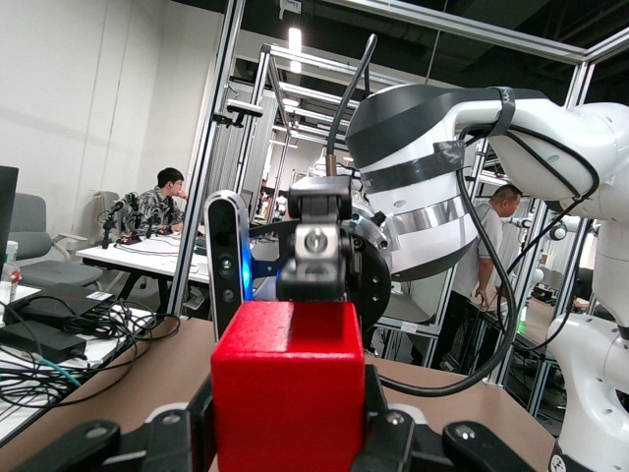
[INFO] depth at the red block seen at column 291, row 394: 0.119m
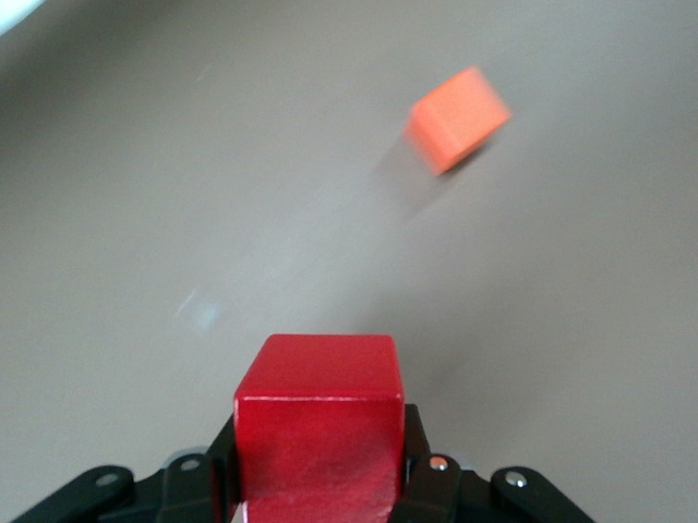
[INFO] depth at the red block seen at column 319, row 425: 0.121m
